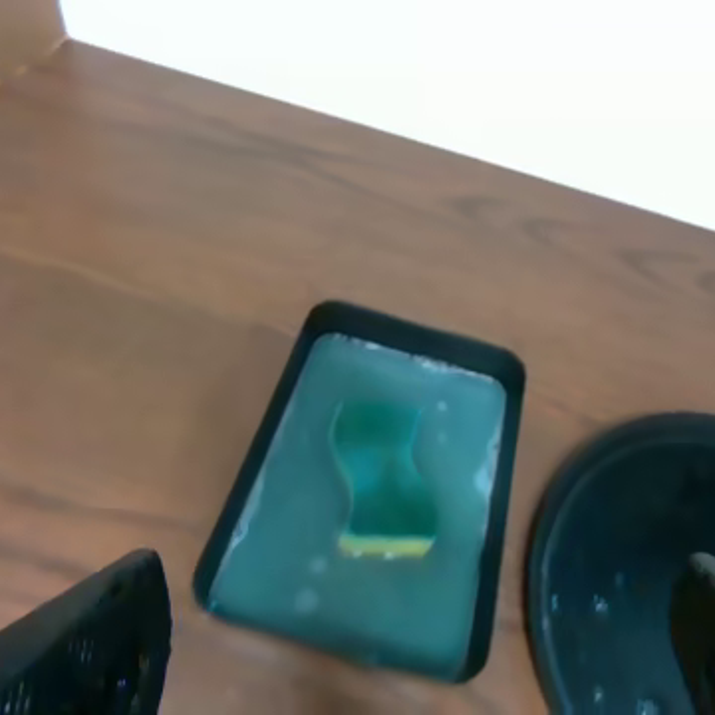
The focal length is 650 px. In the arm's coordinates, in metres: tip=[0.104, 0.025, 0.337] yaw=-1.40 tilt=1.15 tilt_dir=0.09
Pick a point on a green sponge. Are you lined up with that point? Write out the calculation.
Green sponge: pixel (392, 519)
Spot straight below the gripper: below the picture
Error right in the picture ≈ 0.044 m
Error up in the picture ≈ 0.161 m
Picture right, in the arm's axes = (cos(yaw), sin(yaw)) = (cos(-1.40), sin(-1.40)) = (0.170, -0.985)
Picture up, in the arm's axes = (-sin(yaw), cos(yaw)) = (0.985, 0.170)
Move = error right × picture right + error up × picture up = 0.044 × (0.170, -0.985) + 0.161 × (0.985, 0.170) = (0.166, -0.016) m
Target = tip + move = (0.104, 0.025) + (0.166, -0.016) = (0.270, 0.009) m
Distance to move = √(0.166² + (-0.016)²) = 0.167 m
Lined up (within 0.02 m)? 0.167 ≥ 0.02, so no
